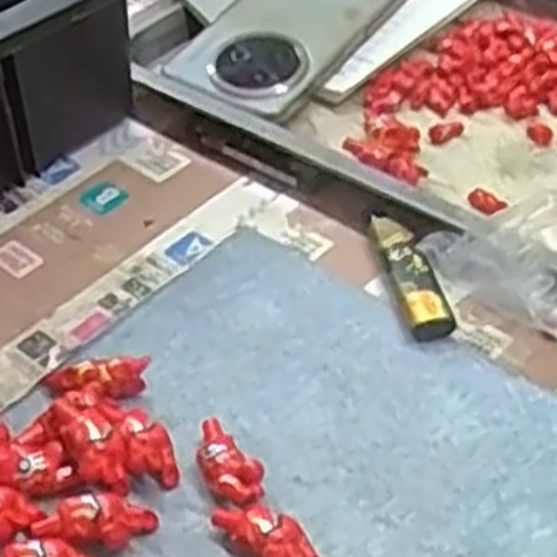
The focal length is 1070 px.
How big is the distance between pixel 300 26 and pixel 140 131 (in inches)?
4.12

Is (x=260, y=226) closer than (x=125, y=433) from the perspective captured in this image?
No

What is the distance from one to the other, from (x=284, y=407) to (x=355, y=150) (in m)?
0.15

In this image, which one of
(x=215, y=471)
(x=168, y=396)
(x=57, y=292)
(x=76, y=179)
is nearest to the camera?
(x=215, y=471)

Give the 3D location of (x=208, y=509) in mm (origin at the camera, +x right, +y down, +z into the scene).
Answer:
(-26, 84, 385)

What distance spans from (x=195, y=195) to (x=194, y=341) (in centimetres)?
10.0

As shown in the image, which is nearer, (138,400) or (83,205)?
(138,400)

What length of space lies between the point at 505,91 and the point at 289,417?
0.24 m

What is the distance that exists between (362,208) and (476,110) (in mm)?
101

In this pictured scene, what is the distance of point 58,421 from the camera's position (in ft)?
1.30

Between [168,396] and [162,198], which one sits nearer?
[168,396]

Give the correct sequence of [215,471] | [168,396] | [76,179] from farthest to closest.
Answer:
[76,179]
[168,396]
[215,471]

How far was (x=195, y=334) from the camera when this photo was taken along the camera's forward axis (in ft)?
1.48

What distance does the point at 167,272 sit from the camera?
1.585ft

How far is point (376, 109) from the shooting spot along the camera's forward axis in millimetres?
555

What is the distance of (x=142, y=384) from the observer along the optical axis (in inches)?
16.69

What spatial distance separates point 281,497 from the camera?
15.44 inches

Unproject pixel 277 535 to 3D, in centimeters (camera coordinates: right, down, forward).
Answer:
(0.0, 8.8, 36.2)

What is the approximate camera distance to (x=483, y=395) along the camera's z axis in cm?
42.2

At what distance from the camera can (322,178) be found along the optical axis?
51.1 centimetres

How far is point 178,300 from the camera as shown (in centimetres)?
46.9

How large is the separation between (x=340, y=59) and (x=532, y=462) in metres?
0.26

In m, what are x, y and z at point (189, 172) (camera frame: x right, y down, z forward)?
(-0.045, -0.053, 0.537)
